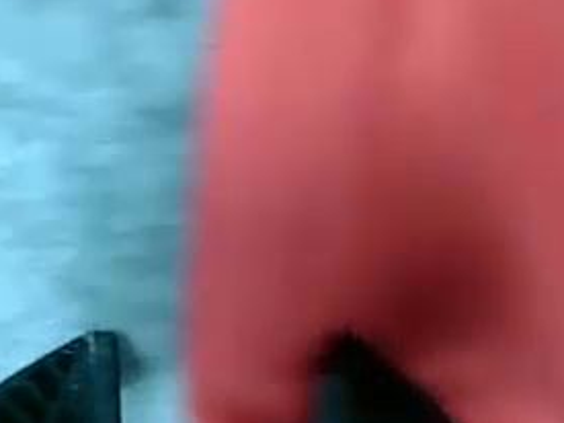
Q: depth check: the point at column 70, row 134 vs the point at column 530, row 397, which is farther
A: The point at column 530, row 397.
Q: Estimate depth: the point at column 150, row 284. A rough figure will do.
A: 5 inches.
Q: How far is the point at column 530, row 397 from the point at column 70, row 134? A rough figure will do.
A: 3 inches.
Q: Compute the depth of the point at column 13, row 304 in camera coordinates. A rough figure will do.
A: 5 inches.
Q: What depth does the camera see the point at column 42, row 33 at? A rough figure will do.
A: 4 inches.
